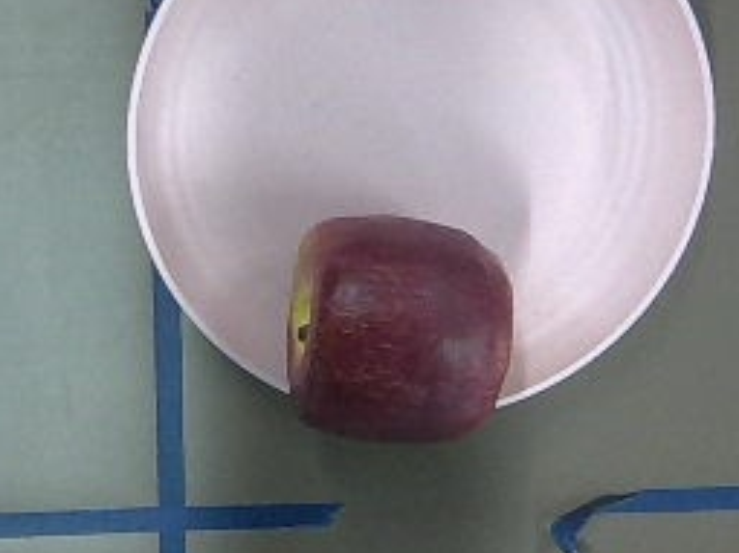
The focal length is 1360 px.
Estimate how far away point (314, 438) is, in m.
0.508
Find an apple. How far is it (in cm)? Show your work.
Location: (398, 348)
Edge pixels: (288, 322), (511, 334)
Size in pixels = sqrt((511 - 288)**2 + (334 - 322)**2) = 223 px
Real size ~ 7.2 cm
Depth = focal length * real size / size in pixels = 1360 * 7.2 / 223 = 43.9 cm
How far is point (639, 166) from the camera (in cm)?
47.8
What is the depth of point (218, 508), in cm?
51.2
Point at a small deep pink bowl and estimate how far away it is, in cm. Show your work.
Location: (430, 30)
Edge pixels: (132, 100), (710, 139)
Size in pixels = sqrt((710 - 132)**2 + (139 - 100)**2) = 579 px
Real size ~ 19.7 cm
Depth = focal length * real size / size in pixels = 1360 * 19.7 / 579 = 46.3 cm
